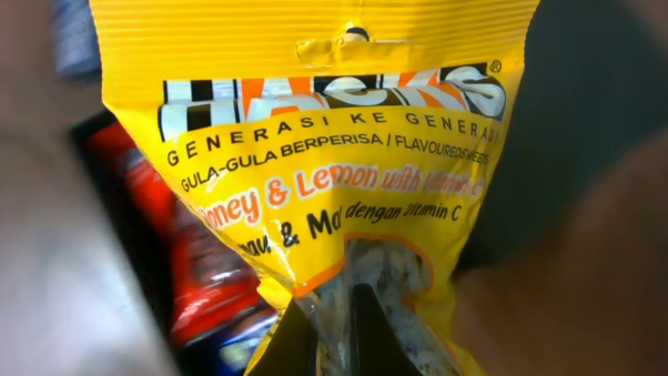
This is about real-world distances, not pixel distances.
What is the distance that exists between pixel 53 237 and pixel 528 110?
403 mm

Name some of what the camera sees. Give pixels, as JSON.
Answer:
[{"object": "bag", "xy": [321, 152]}]

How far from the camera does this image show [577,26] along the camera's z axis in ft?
0.975

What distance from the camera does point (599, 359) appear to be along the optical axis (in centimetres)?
26.7

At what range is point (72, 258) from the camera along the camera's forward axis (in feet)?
0.951

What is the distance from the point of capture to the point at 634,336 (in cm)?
26.8

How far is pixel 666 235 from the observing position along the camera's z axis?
0.276 m

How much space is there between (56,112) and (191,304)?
223 mm

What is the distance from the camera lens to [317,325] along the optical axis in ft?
0.248

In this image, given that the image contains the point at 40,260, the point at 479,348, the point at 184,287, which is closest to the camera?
the point at 184,287

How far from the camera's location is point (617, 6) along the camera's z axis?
29.8 centimetres

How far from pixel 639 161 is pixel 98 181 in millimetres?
392

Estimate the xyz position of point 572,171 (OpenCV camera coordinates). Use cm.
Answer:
(18.7, -1.3, 28.4)

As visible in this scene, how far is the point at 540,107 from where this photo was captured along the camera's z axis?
11.37 inches

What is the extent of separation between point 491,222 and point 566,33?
0.170 m

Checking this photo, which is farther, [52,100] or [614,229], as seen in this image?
[52,100]

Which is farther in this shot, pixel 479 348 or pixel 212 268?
pixel 479 348

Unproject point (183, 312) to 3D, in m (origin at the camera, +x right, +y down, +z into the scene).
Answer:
(-0.093, 0.077, 0.221)
